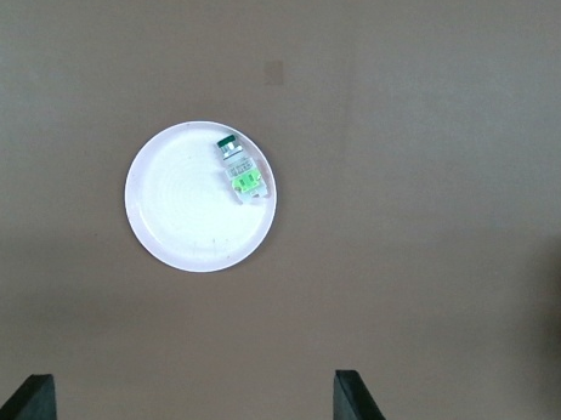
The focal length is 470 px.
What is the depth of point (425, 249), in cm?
59.0
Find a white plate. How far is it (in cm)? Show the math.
Pixel: (190, 220)
Edge pixels: (125, 196), (276, 196)
Span in the image = 276 − 125 = 151 px
Physical span ≈ 18.5 cm
Distance = focal length × physical span ÷ span in the image = 470 × 18.5 ÷ 151 = 57.6 cm
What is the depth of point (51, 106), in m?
0.582
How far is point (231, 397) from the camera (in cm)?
61.0
